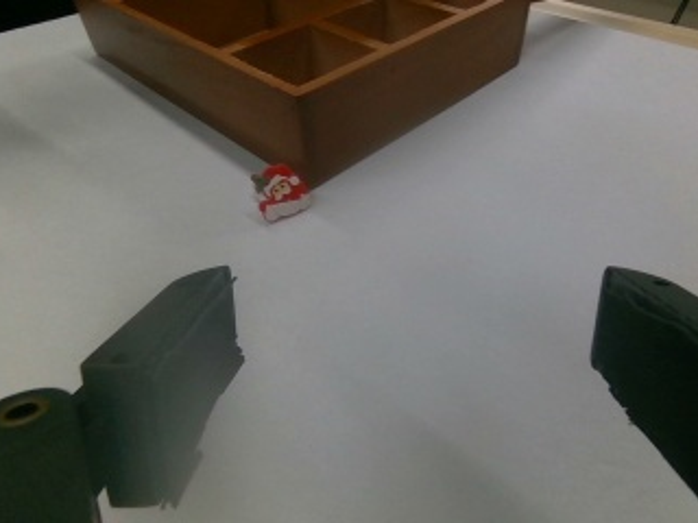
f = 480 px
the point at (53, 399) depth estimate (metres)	0.064
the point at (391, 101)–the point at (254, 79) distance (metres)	0.071
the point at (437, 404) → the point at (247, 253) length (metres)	0.106
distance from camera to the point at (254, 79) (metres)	0.221
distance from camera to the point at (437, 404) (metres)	0.156
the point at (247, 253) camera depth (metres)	0.213
